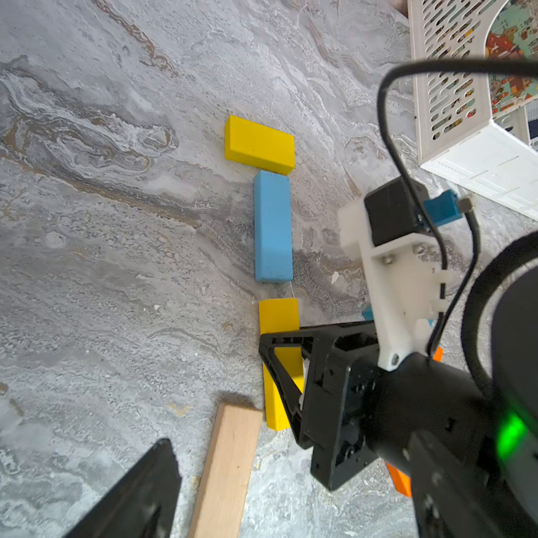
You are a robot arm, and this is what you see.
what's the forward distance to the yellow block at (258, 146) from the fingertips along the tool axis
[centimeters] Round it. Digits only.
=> 21
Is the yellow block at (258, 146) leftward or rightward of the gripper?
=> left
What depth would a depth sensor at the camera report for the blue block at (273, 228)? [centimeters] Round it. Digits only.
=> 25
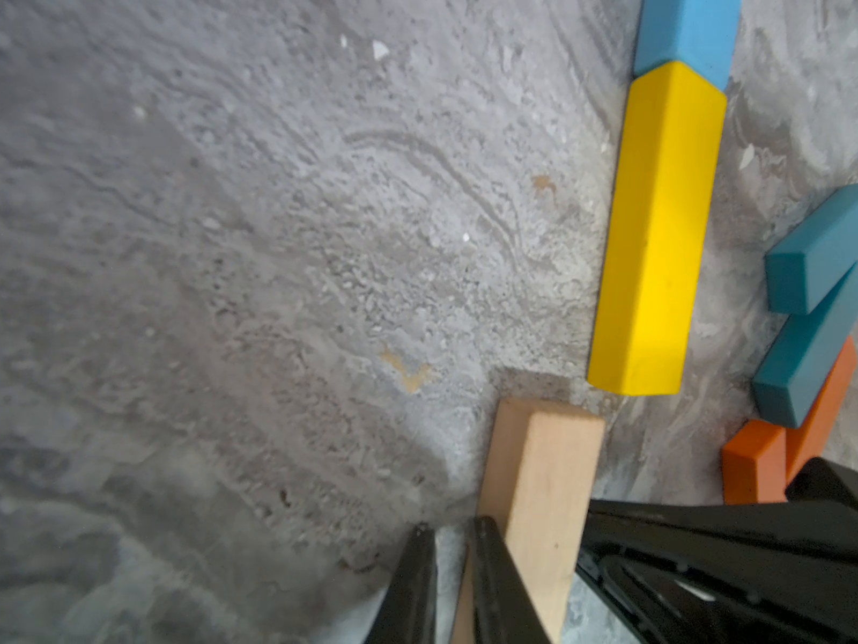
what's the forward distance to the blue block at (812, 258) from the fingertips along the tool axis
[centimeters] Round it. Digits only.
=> 9
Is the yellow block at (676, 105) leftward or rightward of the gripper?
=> right
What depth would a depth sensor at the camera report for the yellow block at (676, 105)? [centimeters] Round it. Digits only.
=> 10
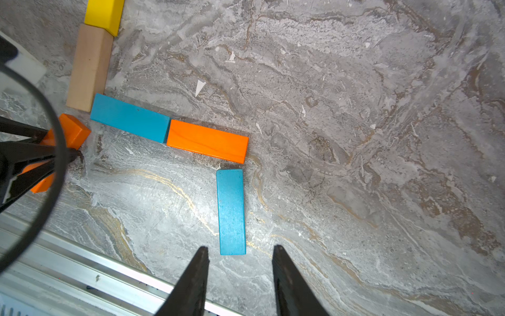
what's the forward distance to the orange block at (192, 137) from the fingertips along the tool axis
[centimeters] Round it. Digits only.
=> 13
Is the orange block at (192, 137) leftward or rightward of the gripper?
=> left
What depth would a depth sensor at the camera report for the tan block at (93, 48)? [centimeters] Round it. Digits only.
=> 20
